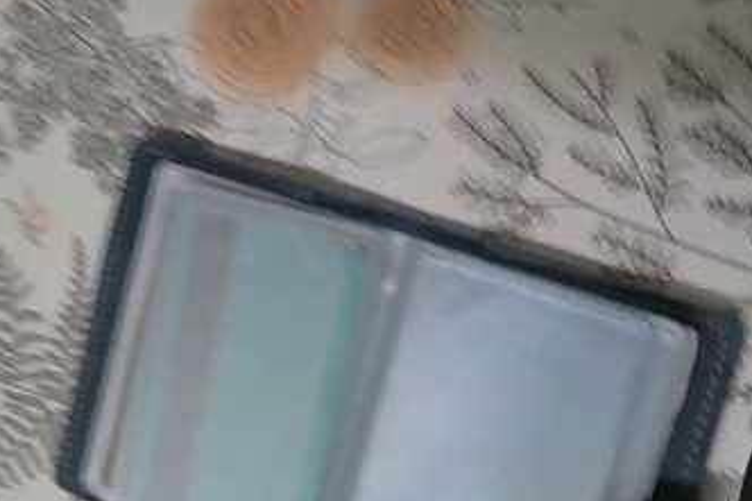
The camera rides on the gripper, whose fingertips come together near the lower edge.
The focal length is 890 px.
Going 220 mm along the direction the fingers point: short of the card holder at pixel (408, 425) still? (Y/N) N
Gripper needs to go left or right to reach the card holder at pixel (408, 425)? right
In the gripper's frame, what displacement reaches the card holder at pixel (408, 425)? right 26 mm, down 73 mm and forward 92 mm
